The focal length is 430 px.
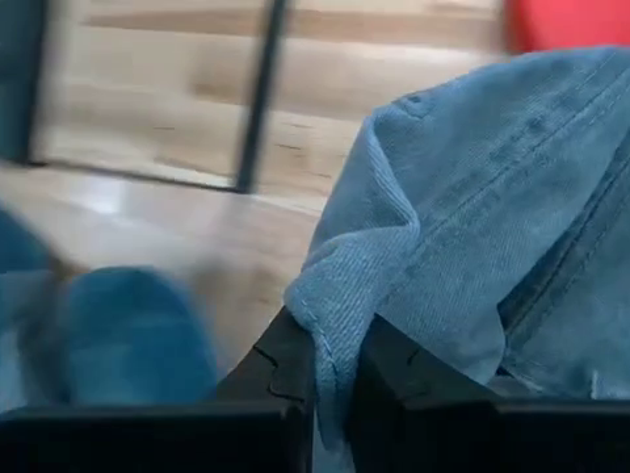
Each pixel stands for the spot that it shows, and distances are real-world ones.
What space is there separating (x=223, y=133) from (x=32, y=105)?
6.06 inches

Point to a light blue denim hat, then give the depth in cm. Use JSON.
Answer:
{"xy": [517, 224], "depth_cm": 12.2}

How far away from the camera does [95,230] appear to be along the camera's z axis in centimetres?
31.5

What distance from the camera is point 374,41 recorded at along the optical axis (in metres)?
0.243

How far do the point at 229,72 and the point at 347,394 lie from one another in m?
0.244

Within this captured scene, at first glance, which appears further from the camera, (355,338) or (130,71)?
(130,71)

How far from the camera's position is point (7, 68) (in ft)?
0.420

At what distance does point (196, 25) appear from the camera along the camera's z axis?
28.3 centimetres

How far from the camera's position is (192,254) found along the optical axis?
0.285 meters

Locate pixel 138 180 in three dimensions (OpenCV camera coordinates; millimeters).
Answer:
(-128, -40, 300)

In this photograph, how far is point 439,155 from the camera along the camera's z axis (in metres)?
0.118

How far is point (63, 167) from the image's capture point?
326 millimetres

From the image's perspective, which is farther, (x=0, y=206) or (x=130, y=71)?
(x=0, y=206)

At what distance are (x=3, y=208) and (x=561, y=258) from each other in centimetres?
40.3

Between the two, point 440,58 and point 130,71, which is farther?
point 130,71

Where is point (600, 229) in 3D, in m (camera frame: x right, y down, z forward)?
(0.086, -0.002, 0.134)

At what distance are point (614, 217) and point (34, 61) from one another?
185 mm

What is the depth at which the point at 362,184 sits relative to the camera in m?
0.105
